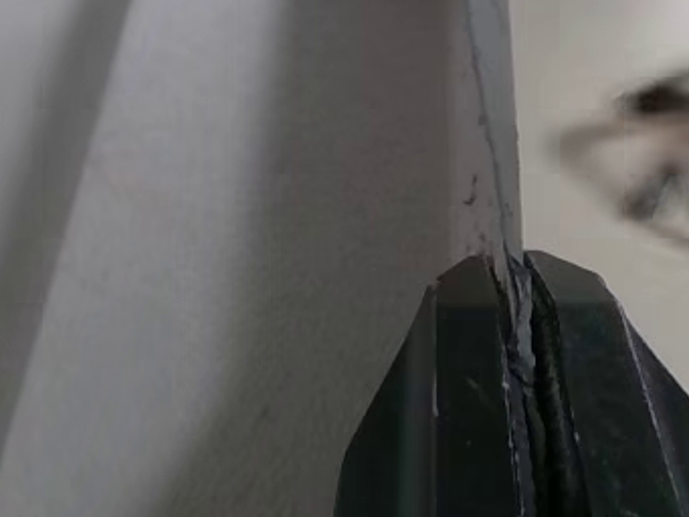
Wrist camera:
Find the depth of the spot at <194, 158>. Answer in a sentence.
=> The spot at <194, 158> is at a depth of 14.0cm.
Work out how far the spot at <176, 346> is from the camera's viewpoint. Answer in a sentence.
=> Looking through the camera, the spot at <176, 346> is about 12.2cm away.
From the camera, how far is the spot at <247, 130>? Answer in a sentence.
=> In this image, the depth of the spot at <247, 130> is roughly 14.0cm.
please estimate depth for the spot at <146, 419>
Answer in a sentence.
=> In this image, the depth of the spot at <146, 419> is roughly 11.8cm.
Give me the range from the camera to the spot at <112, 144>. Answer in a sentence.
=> The spot at <112, 144> appears at a camera distance of 14.9cm.
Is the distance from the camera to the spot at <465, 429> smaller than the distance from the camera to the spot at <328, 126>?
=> yes
